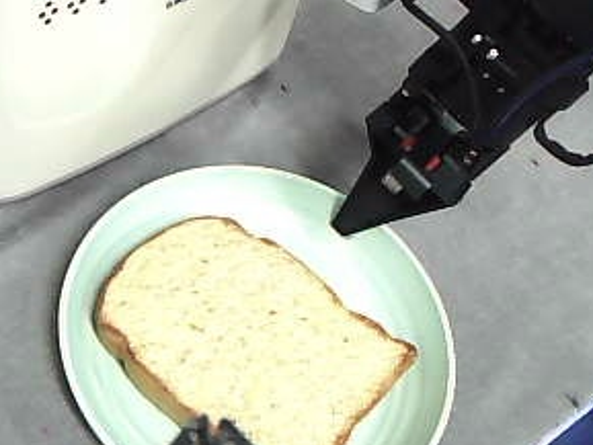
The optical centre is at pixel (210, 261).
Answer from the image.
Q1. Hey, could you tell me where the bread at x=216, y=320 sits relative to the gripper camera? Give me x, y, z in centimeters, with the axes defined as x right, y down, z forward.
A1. (0.3, 3.0, 46.4)

